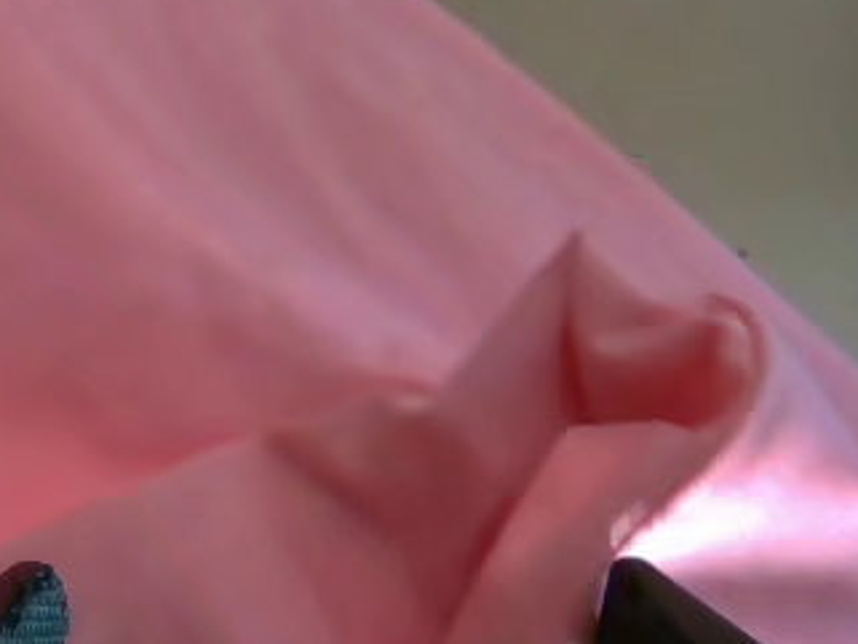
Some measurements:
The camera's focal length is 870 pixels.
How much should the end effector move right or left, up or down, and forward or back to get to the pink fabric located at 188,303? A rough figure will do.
Left: 2cm / up: 1cm / forward: 5cm
